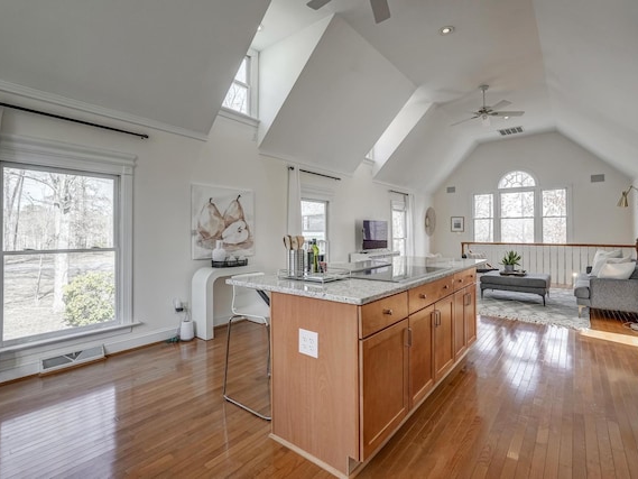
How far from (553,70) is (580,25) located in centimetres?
170

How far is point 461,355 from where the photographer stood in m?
2.86

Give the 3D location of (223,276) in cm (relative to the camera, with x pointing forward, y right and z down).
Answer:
(420, -118, 46)

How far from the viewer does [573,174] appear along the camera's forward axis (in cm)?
782

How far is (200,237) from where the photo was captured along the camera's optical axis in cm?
420

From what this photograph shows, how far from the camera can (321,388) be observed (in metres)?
1.76

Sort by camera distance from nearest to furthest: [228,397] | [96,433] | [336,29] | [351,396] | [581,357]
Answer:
[351,396], [96,433], [228,397], [581,357], [336,29]

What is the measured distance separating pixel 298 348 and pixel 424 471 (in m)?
0.89

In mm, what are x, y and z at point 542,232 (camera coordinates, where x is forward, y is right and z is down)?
(8247, 5606, -167)

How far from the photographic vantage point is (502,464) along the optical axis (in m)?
1.74

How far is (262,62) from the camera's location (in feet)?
15.5

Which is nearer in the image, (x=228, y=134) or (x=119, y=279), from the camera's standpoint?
(x=119, y=279)

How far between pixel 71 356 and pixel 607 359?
5061mm

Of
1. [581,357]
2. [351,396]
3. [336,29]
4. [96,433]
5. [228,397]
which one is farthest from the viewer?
[336,29]

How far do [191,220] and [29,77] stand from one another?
1.89 m

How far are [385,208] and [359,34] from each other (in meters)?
4.30

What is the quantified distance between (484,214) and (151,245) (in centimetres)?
832

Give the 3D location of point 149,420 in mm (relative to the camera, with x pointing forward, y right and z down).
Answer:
(2241, -1117, 1194)

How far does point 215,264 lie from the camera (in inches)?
164

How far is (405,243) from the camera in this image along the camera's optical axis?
8.69 metres

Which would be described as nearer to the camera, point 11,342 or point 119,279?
point 11,342

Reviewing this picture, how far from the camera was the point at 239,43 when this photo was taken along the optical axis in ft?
11.4

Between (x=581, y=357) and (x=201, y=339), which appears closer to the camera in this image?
(x=581, y=357)
